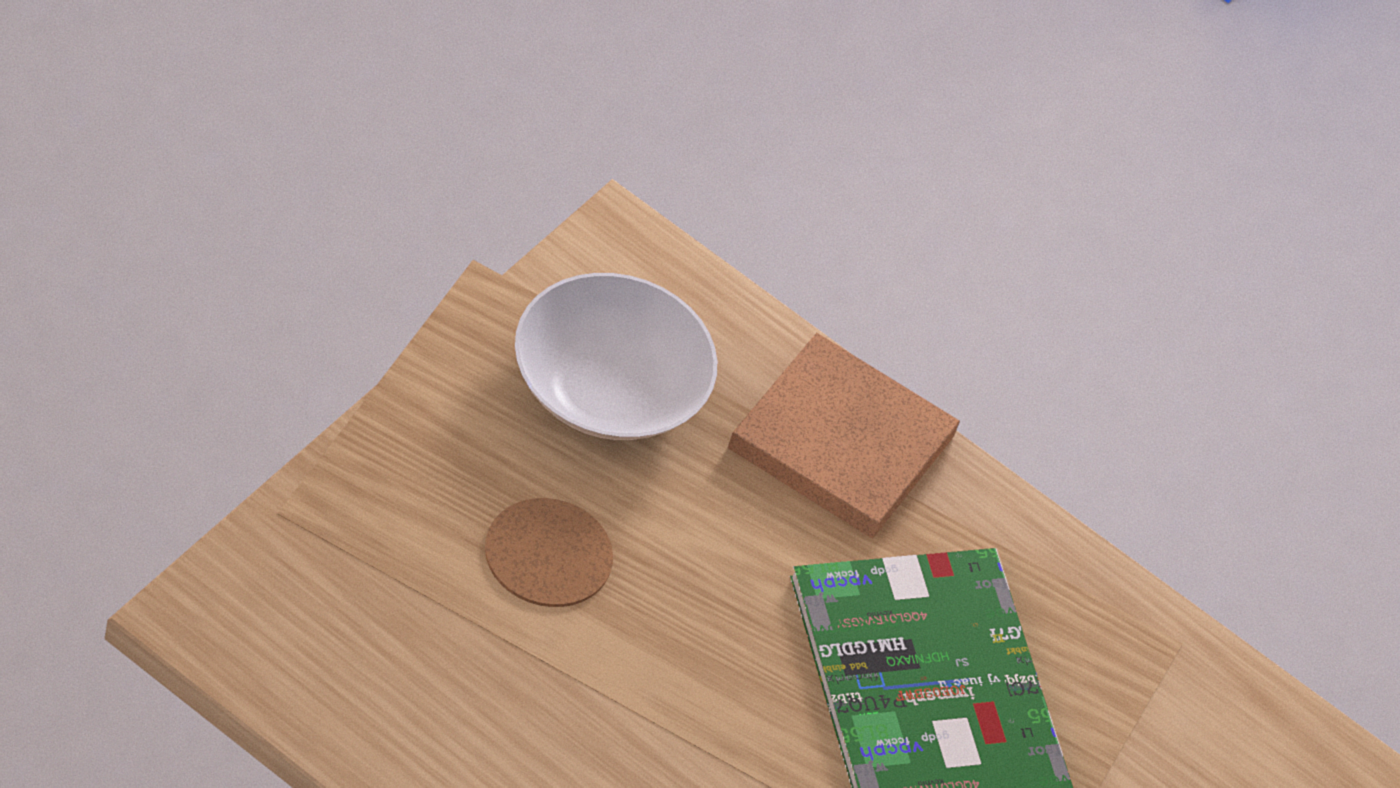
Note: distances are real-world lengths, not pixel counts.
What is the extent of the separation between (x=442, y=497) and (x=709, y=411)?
22.9 cm

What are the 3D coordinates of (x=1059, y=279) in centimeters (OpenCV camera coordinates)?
(37.4, -11.9, 495.1)

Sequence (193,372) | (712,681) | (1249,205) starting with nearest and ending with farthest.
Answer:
(712,681) < (193,372) < (1249,205)

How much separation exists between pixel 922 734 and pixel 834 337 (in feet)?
4.67

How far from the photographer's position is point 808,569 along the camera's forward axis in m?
3.53

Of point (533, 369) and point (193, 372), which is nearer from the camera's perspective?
point (533, 369)

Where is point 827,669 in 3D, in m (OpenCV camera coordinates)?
(0.093, 0.201, 3.478)

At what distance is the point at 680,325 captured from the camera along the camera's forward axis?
3.62m

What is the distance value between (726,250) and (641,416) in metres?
1.30

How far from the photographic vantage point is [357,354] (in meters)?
4.72

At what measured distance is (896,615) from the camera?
138.53 inches

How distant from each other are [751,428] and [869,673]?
22.4 cm

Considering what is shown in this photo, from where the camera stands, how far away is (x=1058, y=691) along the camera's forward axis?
3.52 metres

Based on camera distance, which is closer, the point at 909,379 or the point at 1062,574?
the point at 1062,574

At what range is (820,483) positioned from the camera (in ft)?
11.71

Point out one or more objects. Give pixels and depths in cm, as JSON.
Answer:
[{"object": "box", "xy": [843, 435], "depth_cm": 360.1}]

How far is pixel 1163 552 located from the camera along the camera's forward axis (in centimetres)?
476.0

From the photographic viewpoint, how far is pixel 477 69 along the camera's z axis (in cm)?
497.4
